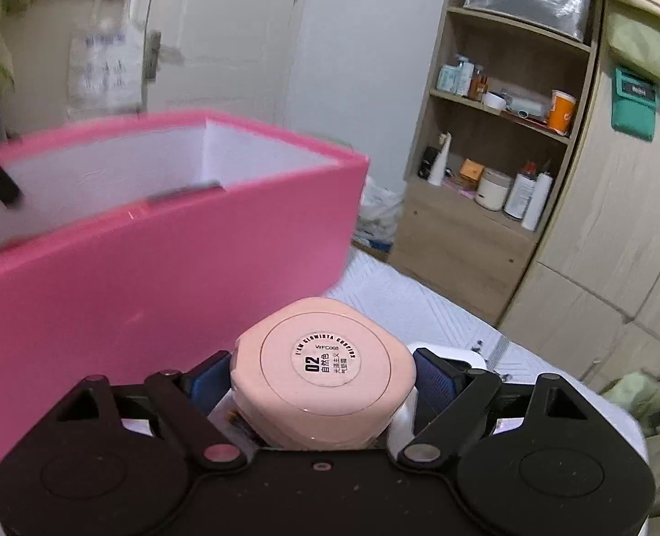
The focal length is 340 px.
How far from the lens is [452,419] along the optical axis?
0.220 feet

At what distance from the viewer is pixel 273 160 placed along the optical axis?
11.31 inches

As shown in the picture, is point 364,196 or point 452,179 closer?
point 452,179

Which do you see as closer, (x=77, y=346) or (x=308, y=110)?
(x=77, y=346)

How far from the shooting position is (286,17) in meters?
1.29

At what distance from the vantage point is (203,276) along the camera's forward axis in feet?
0.50

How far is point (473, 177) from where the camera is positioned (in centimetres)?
104.9

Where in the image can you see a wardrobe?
(621,237)

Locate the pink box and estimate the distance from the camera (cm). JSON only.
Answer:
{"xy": [166, 259], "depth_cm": 12.8}

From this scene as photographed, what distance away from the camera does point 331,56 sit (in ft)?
4.50

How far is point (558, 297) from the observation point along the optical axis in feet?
2.74

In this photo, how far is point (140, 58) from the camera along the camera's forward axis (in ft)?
2.94

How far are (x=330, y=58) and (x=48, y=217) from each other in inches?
59.83

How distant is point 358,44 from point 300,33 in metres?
0.35

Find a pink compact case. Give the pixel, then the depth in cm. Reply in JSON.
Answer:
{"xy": [324, 373], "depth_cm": 10.7}

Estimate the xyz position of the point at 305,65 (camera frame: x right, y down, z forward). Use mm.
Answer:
(-113, -1007, 1468)

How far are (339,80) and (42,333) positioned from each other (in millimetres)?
1602

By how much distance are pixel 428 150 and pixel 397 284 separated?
36.04 inches

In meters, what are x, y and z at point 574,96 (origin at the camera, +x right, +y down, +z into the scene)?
(0.809, -0.577, 0.796)

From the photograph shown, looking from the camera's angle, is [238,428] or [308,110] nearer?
[238,428]
